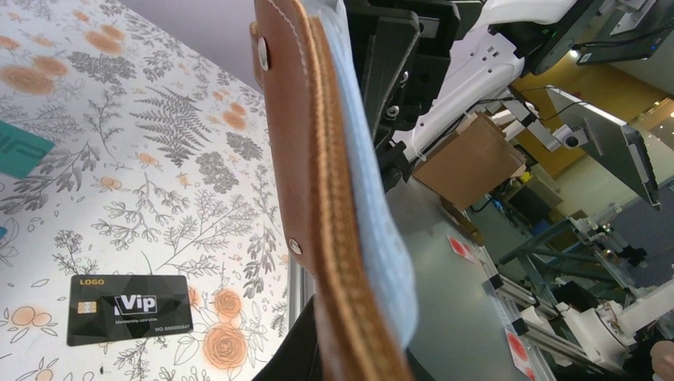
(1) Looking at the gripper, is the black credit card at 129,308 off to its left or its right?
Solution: left
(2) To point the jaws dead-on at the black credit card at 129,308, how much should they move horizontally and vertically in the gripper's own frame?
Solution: left by 6.5 in / down by 4.9 in
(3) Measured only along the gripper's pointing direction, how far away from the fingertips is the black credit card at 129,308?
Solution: approx. 5.0 in
